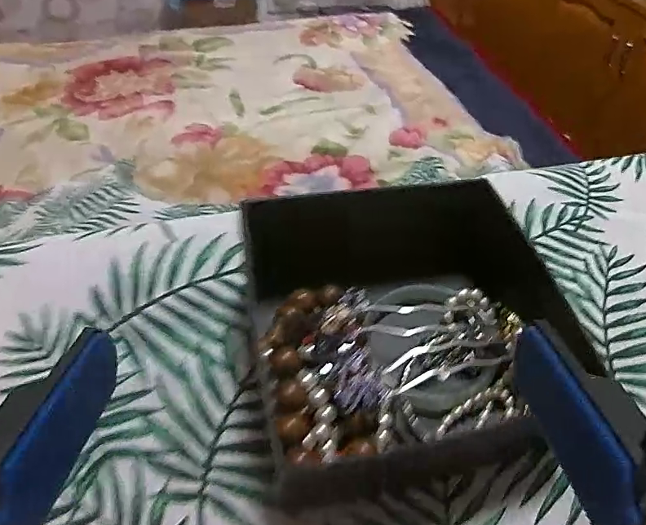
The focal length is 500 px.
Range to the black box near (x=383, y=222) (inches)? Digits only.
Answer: 9.7
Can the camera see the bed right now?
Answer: Yes
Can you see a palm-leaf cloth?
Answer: Yes
